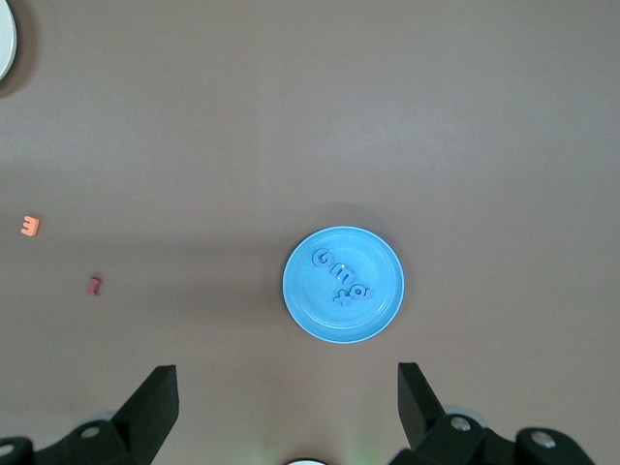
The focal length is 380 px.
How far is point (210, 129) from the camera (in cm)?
60.8
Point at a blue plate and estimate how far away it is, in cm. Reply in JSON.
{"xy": [343, 283], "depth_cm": 63.0}
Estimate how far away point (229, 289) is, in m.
0.644
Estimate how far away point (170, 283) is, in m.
0.647
